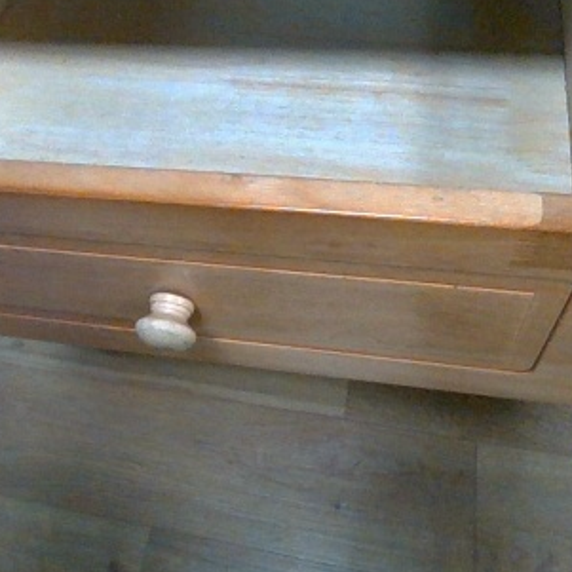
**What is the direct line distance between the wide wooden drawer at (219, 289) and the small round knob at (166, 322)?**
approx. 2.5 centimetres

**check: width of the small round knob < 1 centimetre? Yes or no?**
no

